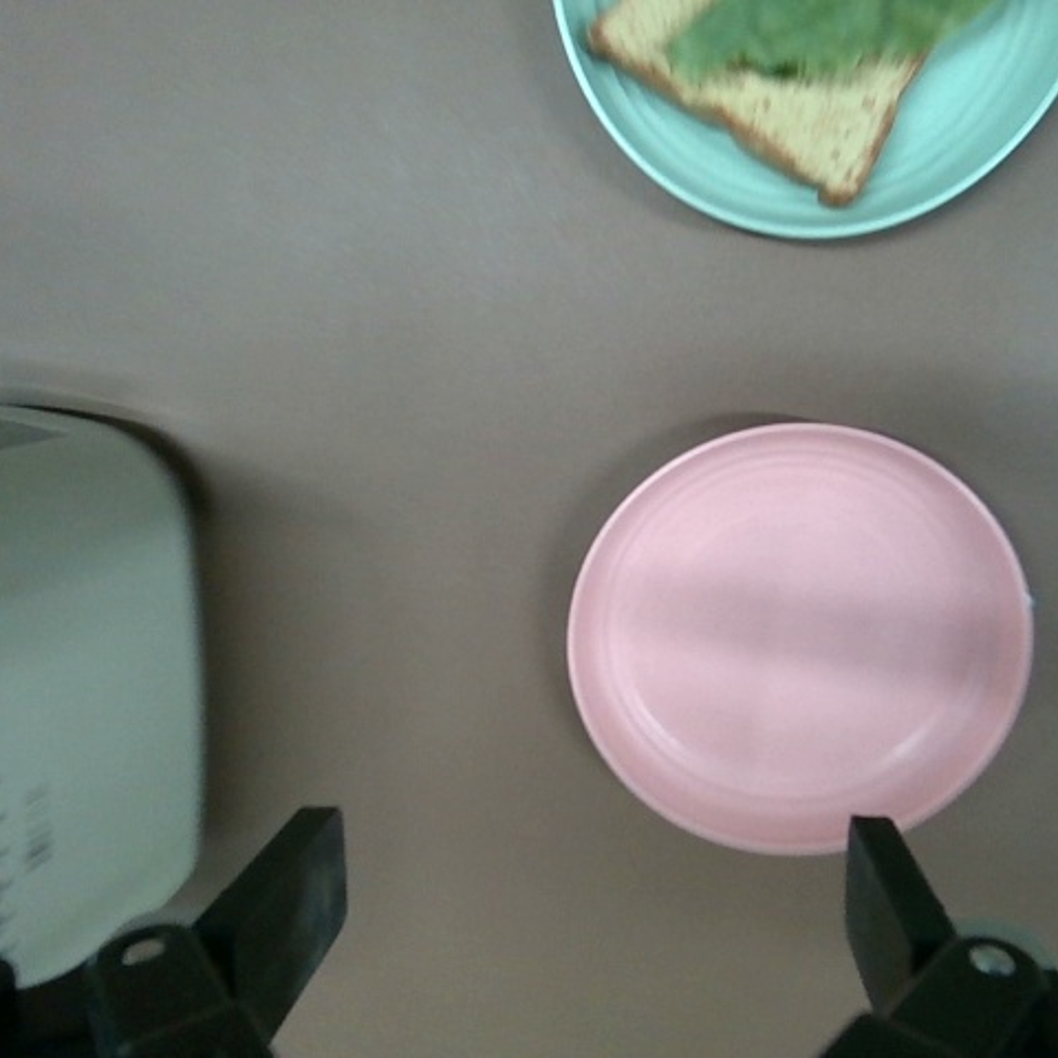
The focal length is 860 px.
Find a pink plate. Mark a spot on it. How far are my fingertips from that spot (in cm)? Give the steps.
Where the fingertips would meet: at (596, 861), depth: about 16.4 cm
Pink plate: at (799, 635), depth: about 39.4 cm
Forward = object depth - fingertip depth = 39.4 - 16.4 = 23.0 cm
Right of the fingertips: about 7.9 cm
Down from the fingertips: about -1.7 cm
Total distance = sqrt(forward^2 + right^2 + down^2) = sqrt(23.0^2 + 7.9^2 + (-1.7)^2) = 24.4 cm
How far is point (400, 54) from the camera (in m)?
0.34
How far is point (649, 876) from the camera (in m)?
0.43
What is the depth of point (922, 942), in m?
0.11
